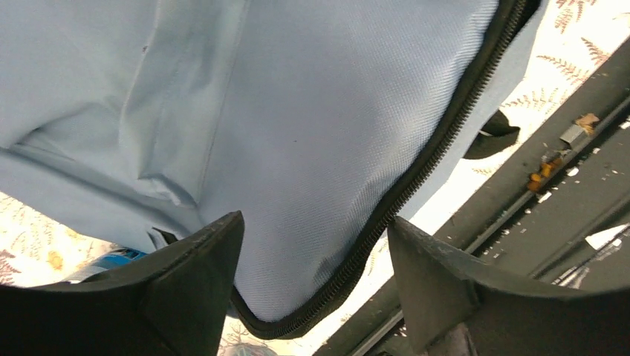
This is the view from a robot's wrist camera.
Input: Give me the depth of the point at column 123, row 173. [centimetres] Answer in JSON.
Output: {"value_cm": 24.6}
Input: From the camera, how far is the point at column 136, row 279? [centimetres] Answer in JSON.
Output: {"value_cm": 7.2}
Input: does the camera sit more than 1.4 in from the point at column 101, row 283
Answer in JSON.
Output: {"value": true}
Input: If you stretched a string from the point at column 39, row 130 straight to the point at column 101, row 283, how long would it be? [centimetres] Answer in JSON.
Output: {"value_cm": 27.0}
